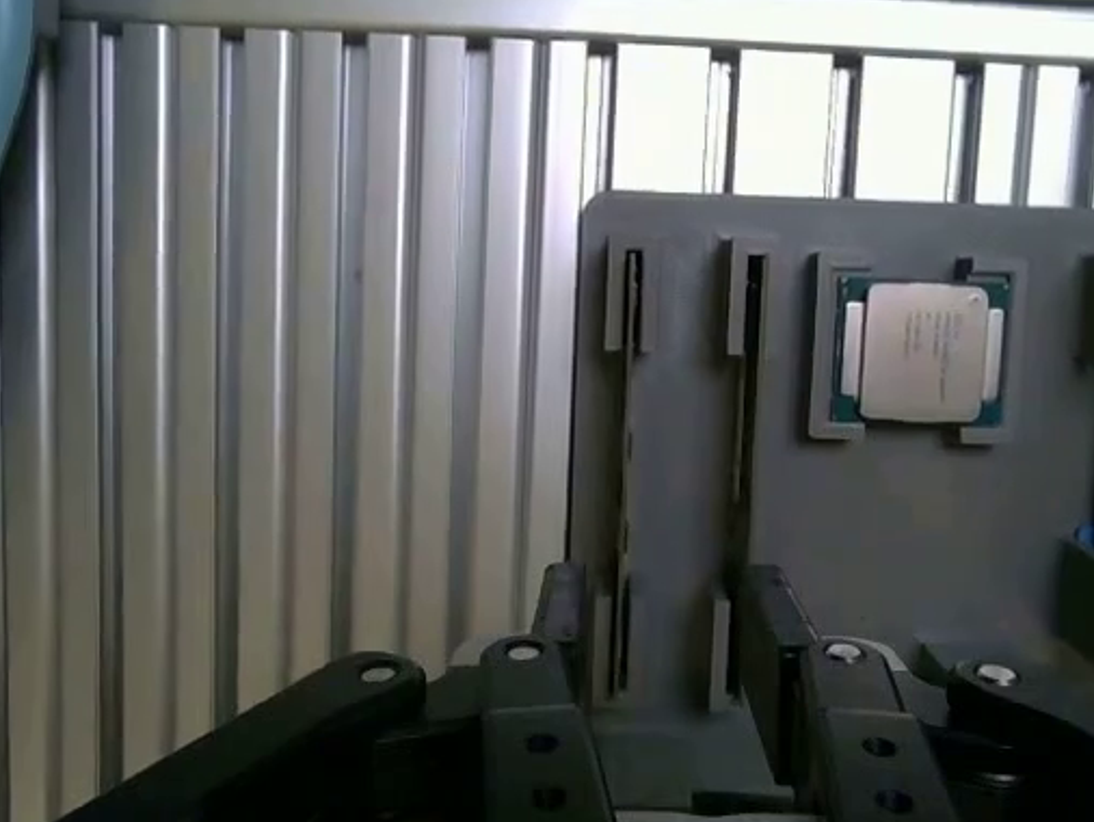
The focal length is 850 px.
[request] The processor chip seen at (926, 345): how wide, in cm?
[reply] 3.9 centimeters
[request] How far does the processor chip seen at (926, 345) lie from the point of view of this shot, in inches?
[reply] 10.2 inches
